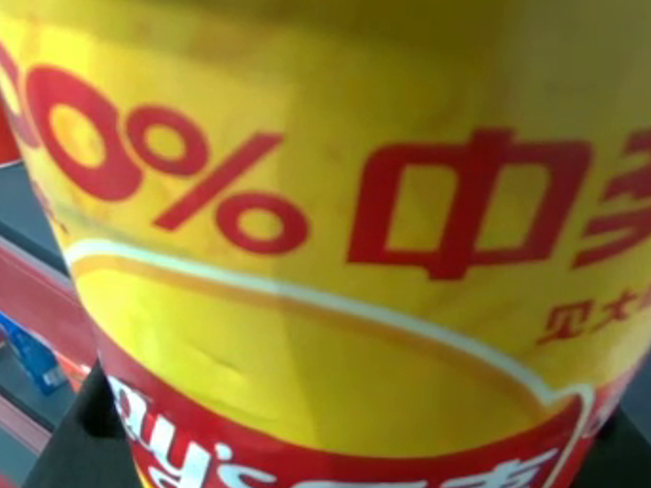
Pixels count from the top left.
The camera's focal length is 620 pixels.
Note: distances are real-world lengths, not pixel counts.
Tell me the distance between the point at [8, 392] and the point at [55, 380]. Tell me briefly. Best guess: 6.0 centimetres.
Tell me the distance from the camera to the point at [55, 380]. Tell me briefly. It's roughly 65.4 centimetres from the lens.
the depth at the point at [42, 373]? Tell me briefly. About 64.4 centimetres.
Between the point at [44, 240] and the point at [8, 392], which is at greater depth? Tell me briefly. That's the point at [8, 392].
Can you measure the point at [44, 240] to the point at [42, 373]? Tell me briefly. My estimate is 42.8 centimetres.
